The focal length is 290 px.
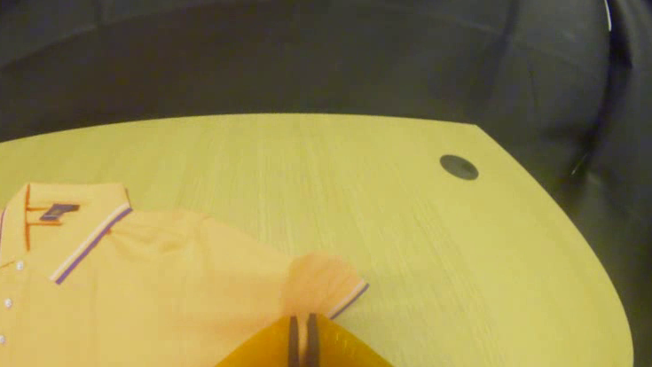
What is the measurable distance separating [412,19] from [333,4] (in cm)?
11.5

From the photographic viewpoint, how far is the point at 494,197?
11.37 inches

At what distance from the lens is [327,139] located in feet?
1.14

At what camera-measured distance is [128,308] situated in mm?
137

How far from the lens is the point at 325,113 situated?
0.41 metres

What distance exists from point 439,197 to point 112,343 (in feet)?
1.04

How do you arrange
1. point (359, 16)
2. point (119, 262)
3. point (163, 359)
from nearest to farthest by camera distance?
point (163, 359), point (119, 262), point (359, 16)

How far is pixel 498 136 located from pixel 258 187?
0.45 metres

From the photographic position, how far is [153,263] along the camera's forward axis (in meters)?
0.17

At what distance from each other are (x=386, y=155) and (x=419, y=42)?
0.704 feet

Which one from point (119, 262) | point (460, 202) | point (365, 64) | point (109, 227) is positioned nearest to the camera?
point (119, 262)

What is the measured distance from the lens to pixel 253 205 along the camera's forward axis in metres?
0.24

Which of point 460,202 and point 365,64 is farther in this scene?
point 365,64

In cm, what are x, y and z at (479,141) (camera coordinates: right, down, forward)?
(24.7, -7.9, 40.3)

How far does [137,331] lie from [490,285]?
0.876ft

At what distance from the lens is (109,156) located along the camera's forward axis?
275 mm

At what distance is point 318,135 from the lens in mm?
352

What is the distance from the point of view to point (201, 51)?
0.32 m

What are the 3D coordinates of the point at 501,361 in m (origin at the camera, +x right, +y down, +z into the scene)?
(0.135, 0.143, 0.136)

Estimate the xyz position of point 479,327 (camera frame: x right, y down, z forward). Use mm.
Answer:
(118, 118, 162)

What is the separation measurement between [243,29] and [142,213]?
291 mm

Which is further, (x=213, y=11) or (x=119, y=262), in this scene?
(x=213, y=11)
